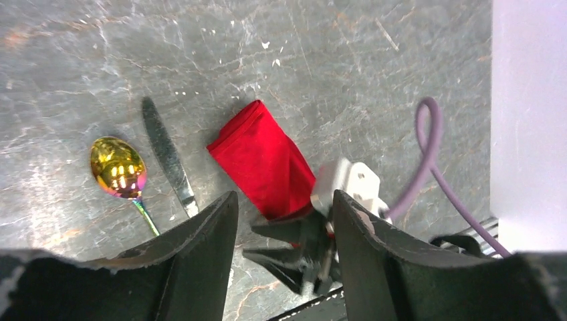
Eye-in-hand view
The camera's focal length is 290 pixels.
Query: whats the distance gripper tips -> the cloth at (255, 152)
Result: 18.0 centimetres
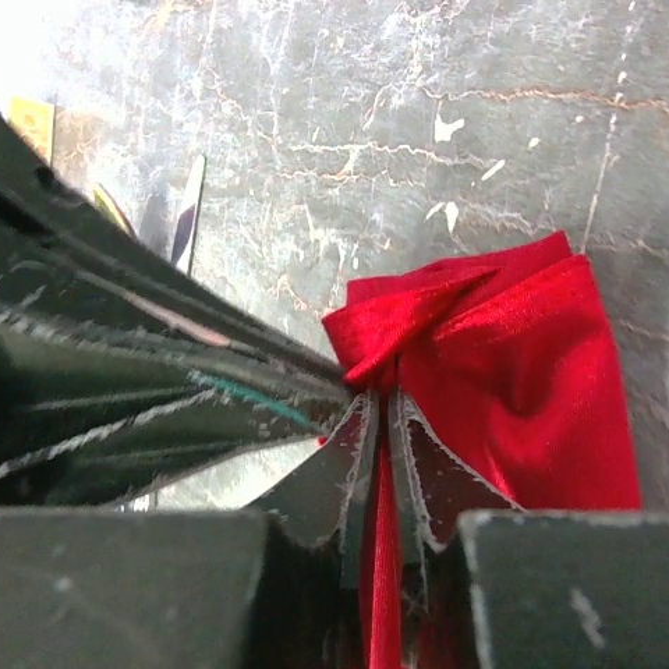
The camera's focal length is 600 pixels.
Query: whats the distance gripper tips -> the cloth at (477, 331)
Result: 3.1 centimetres
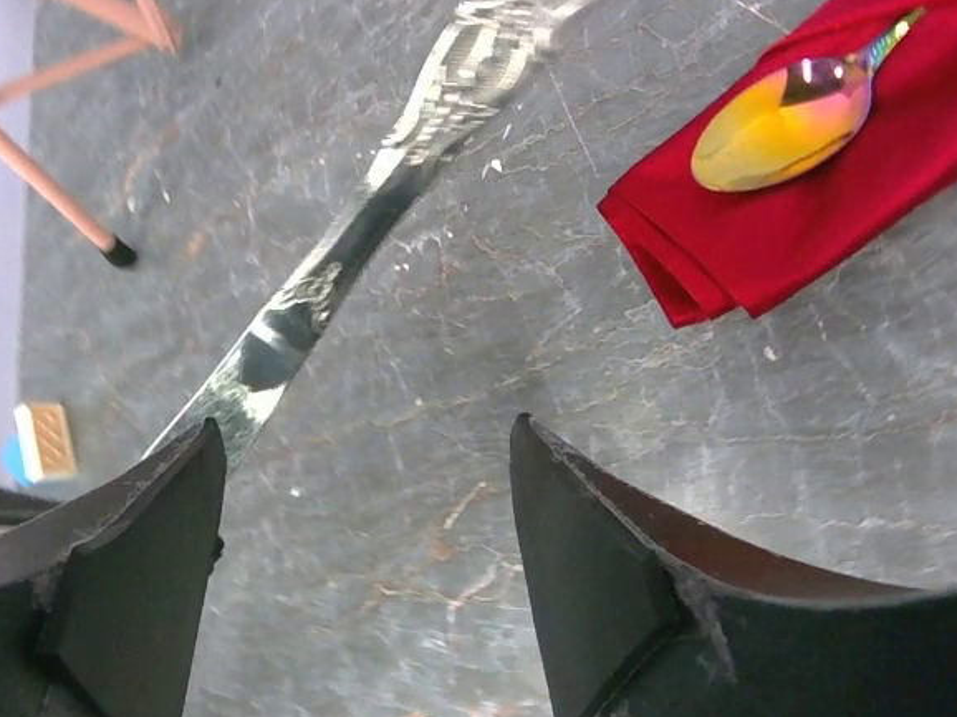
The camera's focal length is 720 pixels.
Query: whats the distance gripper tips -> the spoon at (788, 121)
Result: 21.3 centimetres
